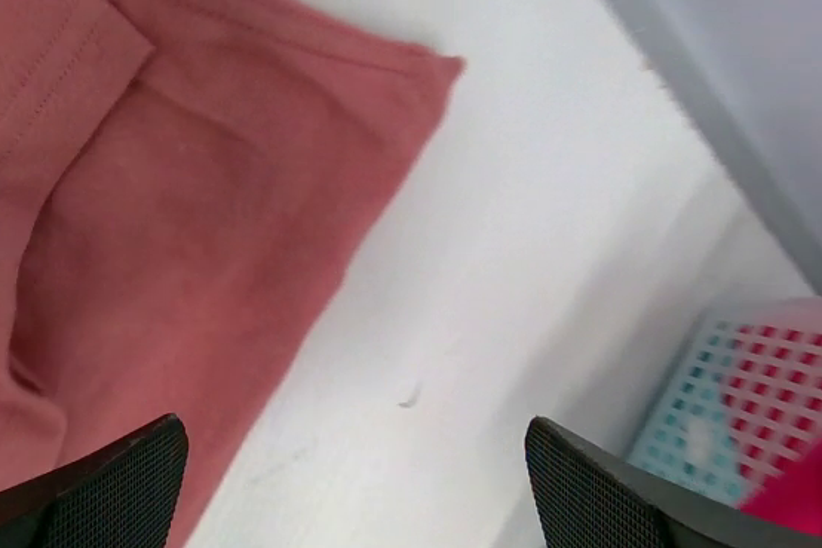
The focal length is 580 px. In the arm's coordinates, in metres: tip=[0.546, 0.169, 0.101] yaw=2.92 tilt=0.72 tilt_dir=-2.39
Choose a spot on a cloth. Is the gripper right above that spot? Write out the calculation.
Cloth: pixel (138, 187)
Going straight down, the gripper lands at: (254, 338)
Offset right in the image ≈ -0.037 m
Offset up in the image ≈ 0.057 m
Image right, in the arm's axes = (cos(yaw), sin(yaw)) = (cos(2.92), sin(2.92)) = (-0.976, 0.220)
Image up, in the arm's axes = (-sin(yaw), cos(yaw)) = (-0.220, -0.976)
Move = offset right * image right + offset up * image up = -0.037 * (-0.976, 0.220) + 0.057 * (-0.220, -0.976) = (0.024, -0.064) m
Goal = tip + move = (0.546, 0.169) + (0.024, -0.064) = (0.570, 0.105) m
Distance to move = sqrt(0.024^2 + (-0.064)^2) = 0.068 m
Lined up (within 0.02 m)? 0.068 >= 0.02, so no
